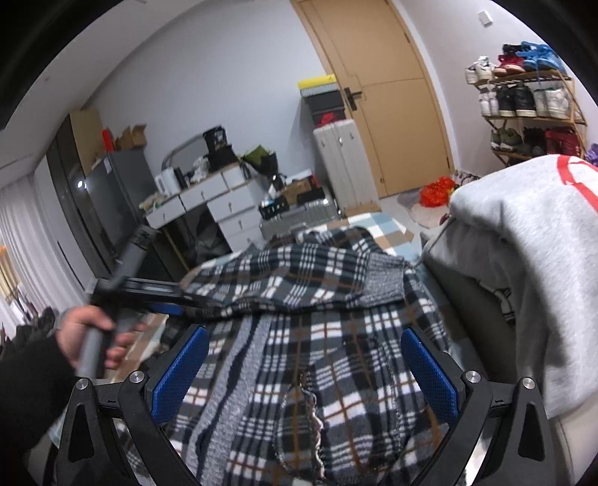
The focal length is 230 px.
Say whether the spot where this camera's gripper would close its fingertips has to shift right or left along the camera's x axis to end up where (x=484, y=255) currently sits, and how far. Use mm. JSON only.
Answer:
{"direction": "right", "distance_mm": 164}

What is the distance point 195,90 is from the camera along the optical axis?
1443 mm

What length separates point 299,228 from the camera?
4.345 ft

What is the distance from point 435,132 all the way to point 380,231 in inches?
69.90

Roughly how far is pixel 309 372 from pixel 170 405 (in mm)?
208

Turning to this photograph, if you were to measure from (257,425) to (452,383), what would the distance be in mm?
220

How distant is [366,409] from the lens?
0.565 feet

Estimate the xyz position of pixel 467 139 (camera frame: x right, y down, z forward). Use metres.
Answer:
(1.332, -0.975, 1.360)

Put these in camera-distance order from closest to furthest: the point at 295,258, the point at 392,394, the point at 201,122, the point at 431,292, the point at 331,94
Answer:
the point at 392,394, the point at 431,292, the point at 295,258, the point at 331,94, the point at 201,122

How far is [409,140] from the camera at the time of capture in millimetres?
1631

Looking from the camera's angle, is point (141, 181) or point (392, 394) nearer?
point (392, 394)

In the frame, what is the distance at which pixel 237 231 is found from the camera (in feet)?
5.277

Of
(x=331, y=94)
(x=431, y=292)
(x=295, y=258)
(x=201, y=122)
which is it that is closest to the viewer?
(x=431, y=292)

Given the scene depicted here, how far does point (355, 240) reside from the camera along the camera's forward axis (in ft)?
1.338

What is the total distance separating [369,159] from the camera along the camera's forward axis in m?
1.730

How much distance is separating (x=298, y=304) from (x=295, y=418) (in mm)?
177

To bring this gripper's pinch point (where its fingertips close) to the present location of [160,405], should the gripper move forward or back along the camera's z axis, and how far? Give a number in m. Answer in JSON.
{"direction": "back", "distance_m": 0.071}

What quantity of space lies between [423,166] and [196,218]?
2.108 meters

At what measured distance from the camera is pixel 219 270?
51.6 cm

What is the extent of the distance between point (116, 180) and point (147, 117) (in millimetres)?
725

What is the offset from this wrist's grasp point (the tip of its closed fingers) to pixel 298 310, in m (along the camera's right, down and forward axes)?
(-0.011, 0.042, 0.221)

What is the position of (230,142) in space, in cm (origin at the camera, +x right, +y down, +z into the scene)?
(-61.7, -95.7, 168.5)

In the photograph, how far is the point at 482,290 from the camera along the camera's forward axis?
0.186m

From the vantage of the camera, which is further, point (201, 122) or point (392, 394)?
point (201, 122)

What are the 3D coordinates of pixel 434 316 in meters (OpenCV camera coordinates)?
(0.155, 0.069, 0.240)

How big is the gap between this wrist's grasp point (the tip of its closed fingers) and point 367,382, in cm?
13.1
